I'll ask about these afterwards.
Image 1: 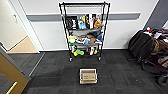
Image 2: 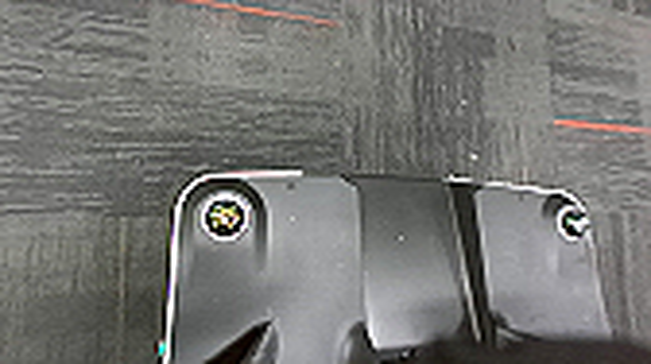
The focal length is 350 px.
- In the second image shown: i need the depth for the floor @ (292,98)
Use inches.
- roughly 28.8 inches
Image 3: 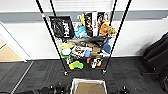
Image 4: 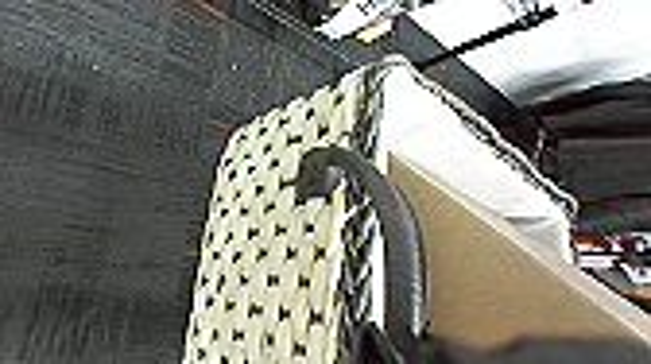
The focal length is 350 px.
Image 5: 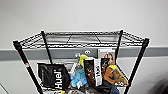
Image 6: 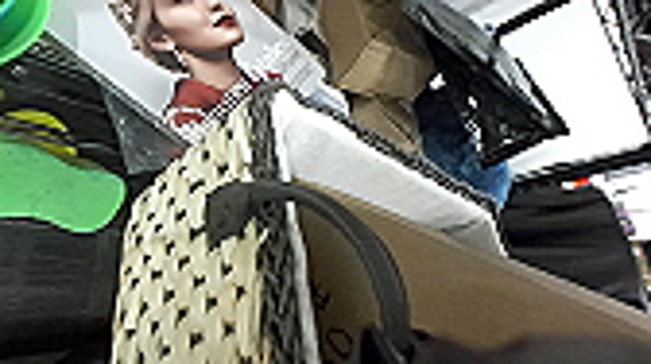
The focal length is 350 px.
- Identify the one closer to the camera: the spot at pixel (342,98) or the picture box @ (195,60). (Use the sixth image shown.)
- the picture box @ (195,60)
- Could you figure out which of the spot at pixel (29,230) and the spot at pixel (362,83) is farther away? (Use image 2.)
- the spot at pixel (362,83)
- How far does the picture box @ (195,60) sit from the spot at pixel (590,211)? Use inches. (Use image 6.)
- roughly 56.6 inches
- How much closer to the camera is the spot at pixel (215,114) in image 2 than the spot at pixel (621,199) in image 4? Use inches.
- 20.0 inches
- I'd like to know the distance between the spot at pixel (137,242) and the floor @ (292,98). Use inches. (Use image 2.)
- roughly 16.0 inches
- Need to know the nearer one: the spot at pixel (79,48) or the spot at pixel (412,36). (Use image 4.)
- the spot at pixel (79,48)
